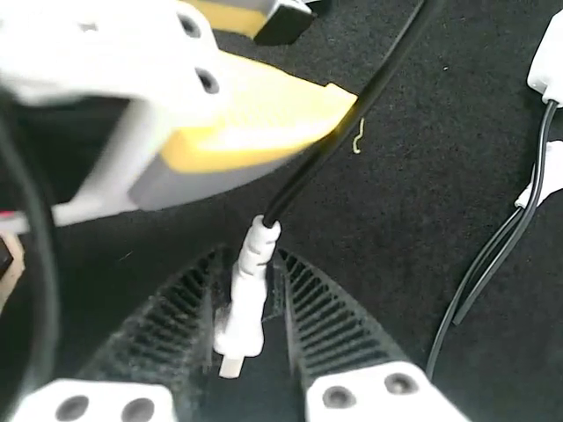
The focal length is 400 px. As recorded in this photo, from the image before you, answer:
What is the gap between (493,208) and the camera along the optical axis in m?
0.209

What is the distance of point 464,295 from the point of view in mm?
202

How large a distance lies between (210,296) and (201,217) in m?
0.089

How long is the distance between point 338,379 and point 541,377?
0.602 feet

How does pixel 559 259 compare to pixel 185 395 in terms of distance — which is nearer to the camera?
pixel 185 395

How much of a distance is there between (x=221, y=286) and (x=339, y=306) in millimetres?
35

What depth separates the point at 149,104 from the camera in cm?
6.2

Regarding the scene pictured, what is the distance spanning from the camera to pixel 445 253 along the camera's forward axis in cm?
20.4

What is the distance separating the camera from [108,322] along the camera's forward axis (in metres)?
0.182

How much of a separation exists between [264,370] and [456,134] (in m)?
0.154

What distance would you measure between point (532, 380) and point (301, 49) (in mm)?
206

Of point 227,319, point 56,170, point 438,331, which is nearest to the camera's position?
point 56,170

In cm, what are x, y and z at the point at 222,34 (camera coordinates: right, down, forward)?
(-2.7, -8.6, 20.2)

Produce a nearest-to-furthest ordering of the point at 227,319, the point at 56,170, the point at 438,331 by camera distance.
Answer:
the point at 56,170 → the point at 227,319 → the point at 438,331

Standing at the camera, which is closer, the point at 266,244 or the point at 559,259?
the point at 266,244

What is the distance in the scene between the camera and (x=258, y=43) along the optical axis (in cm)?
11.7

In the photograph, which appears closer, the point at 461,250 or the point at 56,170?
the point at 56,170

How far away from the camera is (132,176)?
7.1cm

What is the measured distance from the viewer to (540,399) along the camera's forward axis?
0.661ft

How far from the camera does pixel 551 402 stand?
202 mm

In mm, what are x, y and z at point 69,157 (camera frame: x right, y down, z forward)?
(-34, -8, 65)

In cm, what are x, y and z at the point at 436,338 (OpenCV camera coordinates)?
(7.9, 6.6, 19.8)

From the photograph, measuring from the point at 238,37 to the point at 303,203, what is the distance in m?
0.090
